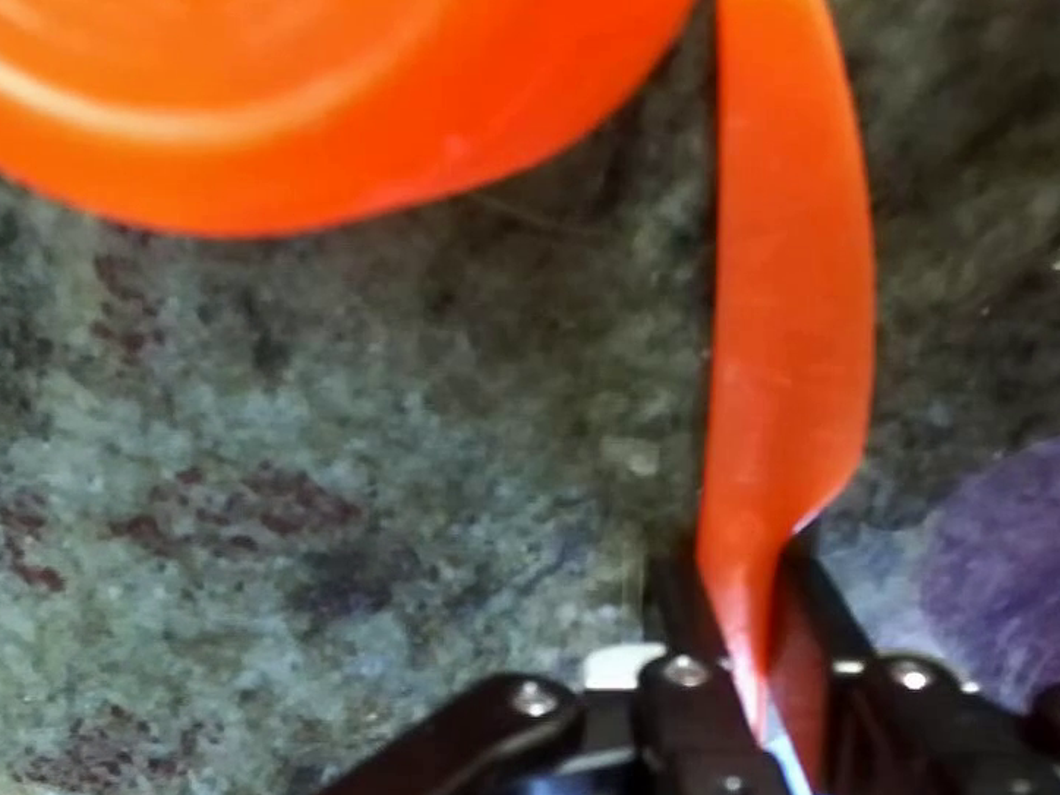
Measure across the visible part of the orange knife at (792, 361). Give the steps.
Physical size ~ 2.3 cm
Endpoints: (712, 359), (873, 365)
Size in the image = sqrt((873 - 712)**2 + (365 - 359)**2) = 161 px
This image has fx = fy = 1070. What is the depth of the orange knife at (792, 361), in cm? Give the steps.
Depth = focal length * physical size / size in the image = 1070 * 2.3 / 161 = 15.3 cm
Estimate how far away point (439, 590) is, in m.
0.176
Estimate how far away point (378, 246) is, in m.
0.151
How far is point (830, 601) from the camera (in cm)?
15.0
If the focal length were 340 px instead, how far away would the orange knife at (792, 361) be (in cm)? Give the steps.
Depth = focal length * physical size / size in the image = 340 * 2.3 / 161 = 4.9 cm
